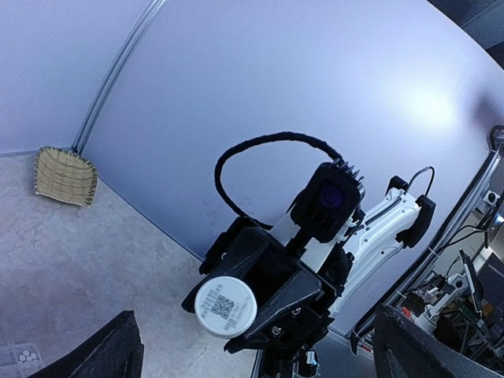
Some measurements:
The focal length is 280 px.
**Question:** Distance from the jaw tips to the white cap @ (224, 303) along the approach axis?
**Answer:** 1.3 cm more.

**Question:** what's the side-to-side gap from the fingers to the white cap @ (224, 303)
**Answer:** Approximately 1.3 cm to the left.

